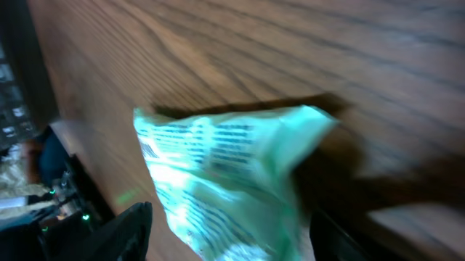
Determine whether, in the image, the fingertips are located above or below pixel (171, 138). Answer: Below.
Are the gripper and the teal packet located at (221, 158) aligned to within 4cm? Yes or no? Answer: Yes.
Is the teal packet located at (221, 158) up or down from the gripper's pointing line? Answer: Up.
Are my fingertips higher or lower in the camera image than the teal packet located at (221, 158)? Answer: Lower.
